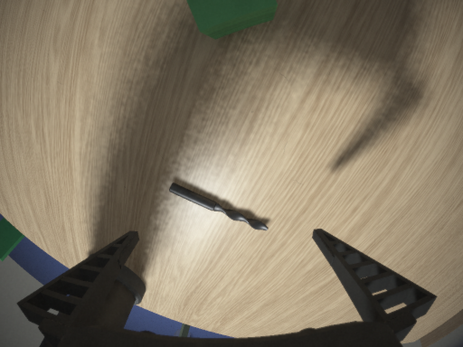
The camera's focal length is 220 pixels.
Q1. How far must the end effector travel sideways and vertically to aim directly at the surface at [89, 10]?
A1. 9.2 centimeters to the left, 14.4 centimeters up

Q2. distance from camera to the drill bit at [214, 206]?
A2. 15.1 centimeters

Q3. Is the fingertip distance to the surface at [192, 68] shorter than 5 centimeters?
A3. no

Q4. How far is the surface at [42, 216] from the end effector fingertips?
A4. 26.4 centimeters

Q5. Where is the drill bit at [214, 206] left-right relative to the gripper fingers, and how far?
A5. 0.7 centimeters to the left

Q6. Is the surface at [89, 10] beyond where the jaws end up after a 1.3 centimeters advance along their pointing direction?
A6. yes

